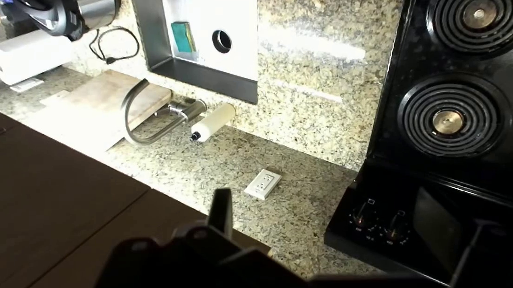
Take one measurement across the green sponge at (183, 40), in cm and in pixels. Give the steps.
True size ≈ 10.6 cm
Endpoints: (179, 22), (187, 52)
Apparent size = √((187 - 179)² + (52 - 22)²) = 31 px
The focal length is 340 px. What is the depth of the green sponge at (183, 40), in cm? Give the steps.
Distance = focal length × true size / apparent size = 340 × 10.6 / 31 = 116.3 cm
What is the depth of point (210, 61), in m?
1.234
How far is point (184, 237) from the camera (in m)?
0.114
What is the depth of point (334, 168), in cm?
107.1
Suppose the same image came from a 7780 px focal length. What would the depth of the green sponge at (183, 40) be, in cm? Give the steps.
Distance = focal length × true size / apparent size = 7780 × 10.6 / 31 = 2660.3 cm
